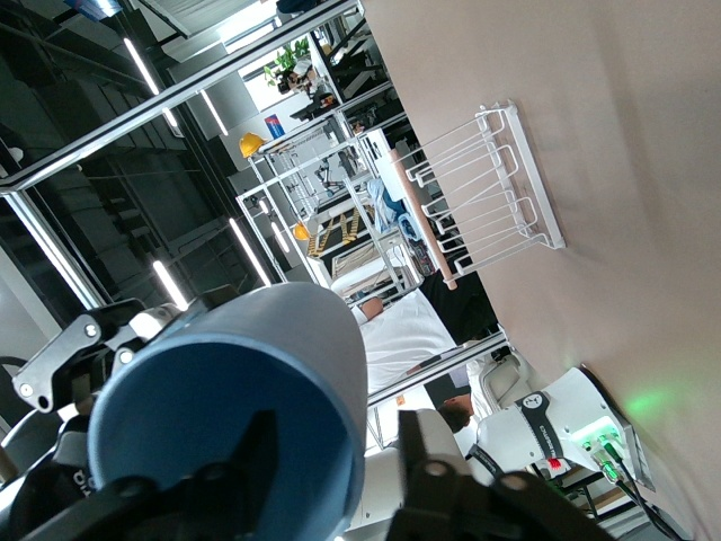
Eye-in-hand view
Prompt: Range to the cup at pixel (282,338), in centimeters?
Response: 13.4 centimeters

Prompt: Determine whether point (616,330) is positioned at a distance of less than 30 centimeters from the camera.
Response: nope

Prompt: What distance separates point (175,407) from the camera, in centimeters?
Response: 17.3 centimeters

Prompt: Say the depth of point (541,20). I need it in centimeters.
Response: 45.2 centimeters

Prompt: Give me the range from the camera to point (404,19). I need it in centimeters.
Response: 90.2 centimeters

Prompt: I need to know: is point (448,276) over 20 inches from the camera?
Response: yep

